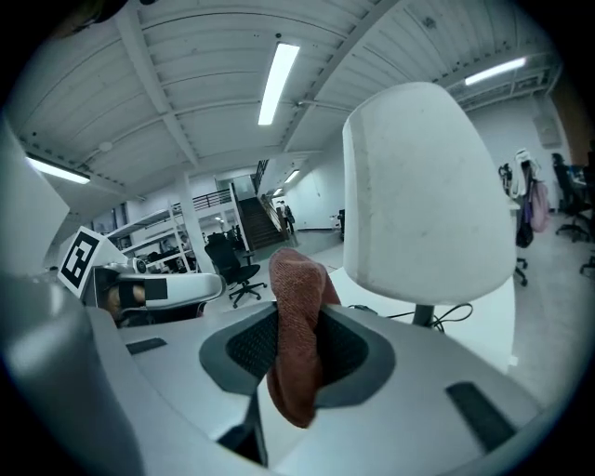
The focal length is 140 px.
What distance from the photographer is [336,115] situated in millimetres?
2267

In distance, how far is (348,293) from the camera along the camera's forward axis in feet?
1.397

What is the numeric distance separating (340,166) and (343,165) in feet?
0.359

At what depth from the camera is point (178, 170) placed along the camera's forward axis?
7.330ft

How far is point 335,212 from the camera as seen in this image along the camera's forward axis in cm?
397.7

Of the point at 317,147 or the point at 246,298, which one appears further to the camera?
the point at 317,147

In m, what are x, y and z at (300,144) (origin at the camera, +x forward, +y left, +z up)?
(3.148, -0.042, 2.271)

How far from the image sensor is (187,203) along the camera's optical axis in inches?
93.20

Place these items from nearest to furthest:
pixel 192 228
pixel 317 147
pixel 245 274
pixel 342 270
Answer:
pixel 342 270 < pixel 245 274 < pixel 192 228 < pixel 317 147

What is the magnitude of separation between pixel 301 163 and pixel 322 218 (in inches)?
80.68

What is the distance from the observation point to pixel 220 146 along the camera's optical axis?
2.349 metres

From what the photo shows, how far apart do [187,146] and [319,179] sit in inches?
135.52

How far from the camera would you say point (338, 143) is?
2.979 m

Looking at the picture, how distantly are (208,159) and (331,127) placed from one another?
2.802 m

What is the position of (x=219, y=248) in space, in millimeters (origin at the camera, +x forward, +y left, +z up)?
(2041, 1251, -210)

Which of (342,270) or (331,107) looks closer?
(342,270)

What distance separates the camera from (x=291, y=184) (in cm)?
527.9

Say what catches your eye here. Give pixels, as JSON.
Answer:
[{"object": "shade", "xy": [423, 196]}, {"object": "cloth", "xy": [297, 339]}, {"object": "lamp stem", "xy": [423, 317]}]
